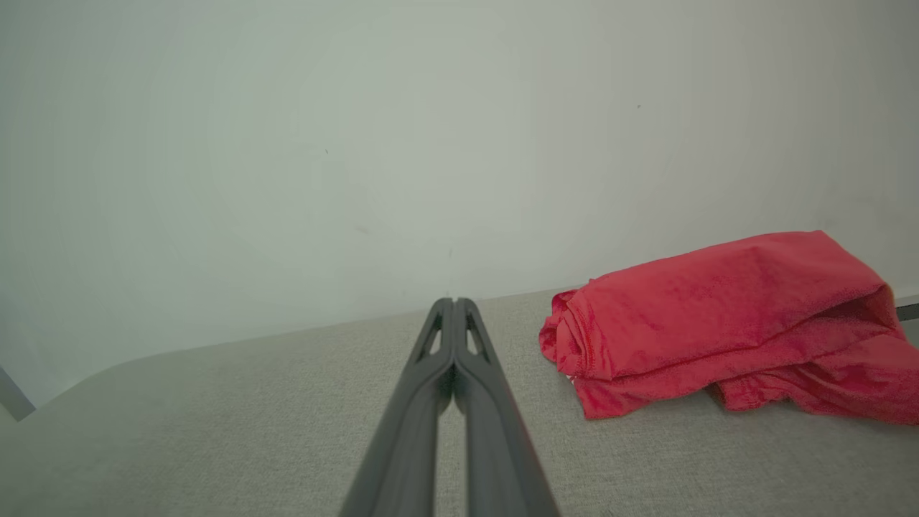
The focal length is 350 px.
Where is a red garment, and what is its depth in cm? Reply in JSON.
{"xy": [757, 317], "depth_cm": 22.9}
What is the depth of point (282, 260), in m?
0.75
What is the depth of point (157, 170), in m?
0.70
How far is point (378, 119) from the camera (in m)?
0.64
